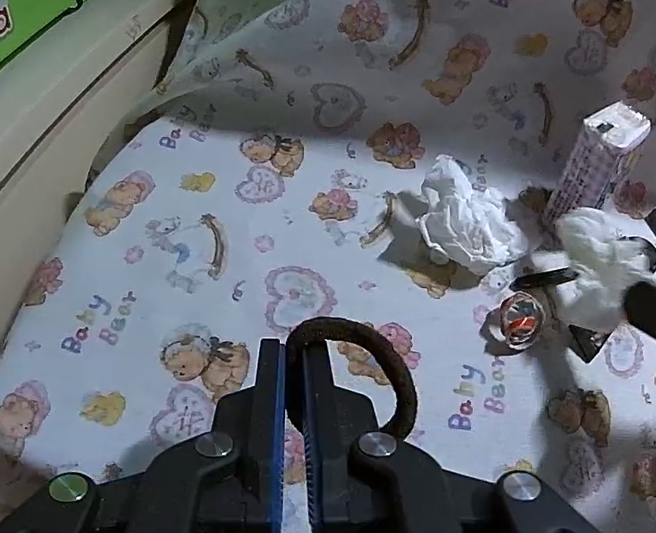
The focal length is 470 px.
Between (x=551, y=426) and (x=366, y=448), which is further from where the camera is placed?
(x=551, y=426)

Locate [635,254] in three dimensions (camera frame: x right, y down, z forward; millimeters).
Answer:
(132, -3, 168)

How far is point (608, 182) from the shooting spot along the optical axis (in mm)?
200

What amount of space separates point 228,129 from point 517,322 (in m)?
0.189

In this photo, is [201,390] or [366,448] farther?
[201,390]

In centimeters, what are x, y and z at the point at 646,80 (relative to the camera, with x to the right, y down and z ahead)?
(18.7, -10.1, 20.8)

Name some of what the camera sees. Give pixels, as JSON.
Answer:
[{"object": "dark hair tie", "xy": [385, 356]}]

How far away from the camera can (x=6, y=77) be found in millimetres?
262

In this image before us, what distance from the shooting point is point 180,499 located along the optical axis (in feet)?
0.209

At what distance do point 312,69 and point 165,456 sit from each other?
210 millimetres

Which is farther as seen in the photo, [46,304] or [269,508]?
[46,304]

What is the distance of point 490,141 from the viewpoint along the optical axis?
26.3 cm

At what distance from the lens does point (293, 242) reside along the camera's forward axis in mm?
225

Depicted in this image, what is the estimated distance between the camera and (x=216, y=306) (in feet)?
0.658

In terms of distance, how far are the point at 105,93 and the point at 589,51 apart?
34.6 centimetres

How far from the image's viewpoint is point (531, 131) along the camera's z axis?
0.252 metres

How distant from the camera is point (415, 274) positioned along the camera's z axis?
22.1cm

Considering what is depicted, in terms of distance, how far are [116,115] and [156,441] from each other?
0.294 meters
